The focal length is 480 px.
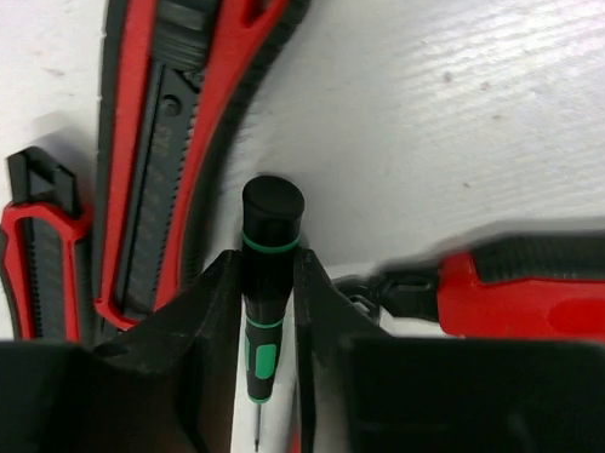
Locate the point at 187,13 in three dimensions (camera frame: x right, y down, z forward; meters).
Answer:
(-0.024, -0.044, 0.095)

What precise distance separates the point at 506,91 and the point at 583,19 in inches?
0.83

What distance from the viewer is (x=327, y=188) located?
13.6 centimetres

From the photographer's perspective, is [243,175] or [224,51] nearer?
[224,51]

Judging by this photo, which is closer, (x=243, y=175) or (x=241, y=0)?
(x=241, y=0)

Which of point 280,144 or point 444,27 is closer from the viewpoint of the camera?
point 444,27

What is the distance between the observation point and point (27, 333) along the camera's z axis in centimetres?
15.7

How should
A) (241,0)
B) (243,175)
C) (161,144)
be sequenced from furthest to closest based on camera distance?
(243,175) > (161,144) > (241,0)

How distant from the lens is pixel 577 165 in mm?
124

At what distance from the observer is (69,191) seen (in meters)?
0.130

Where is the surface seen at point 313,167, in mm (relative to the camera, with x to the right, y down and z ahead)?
(3, -17, 133)

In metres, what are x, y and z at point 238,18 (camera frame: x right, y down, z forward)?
(-0.013, -0.043, 0.095)

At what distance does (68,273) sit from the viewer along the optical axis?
5.64 inches

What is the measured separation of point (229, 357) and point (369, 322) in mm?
31

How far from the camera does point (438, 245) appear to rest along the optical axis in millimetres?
144

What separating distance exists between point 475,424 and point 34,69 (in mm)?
137

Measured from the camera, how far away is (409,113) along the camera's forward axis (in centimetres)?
12.1

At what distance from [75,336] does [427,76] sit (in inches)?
5.38

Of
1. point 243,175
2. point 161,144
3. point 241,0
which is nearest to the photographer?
point 241,0

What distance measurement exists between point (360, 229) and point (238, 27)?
0.231 feet

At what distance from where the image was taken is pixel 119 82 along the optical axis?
10.9 centimetres

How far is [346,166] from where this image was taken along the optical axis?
0.132 m

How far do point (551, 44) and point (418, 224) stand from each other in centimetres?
5.7
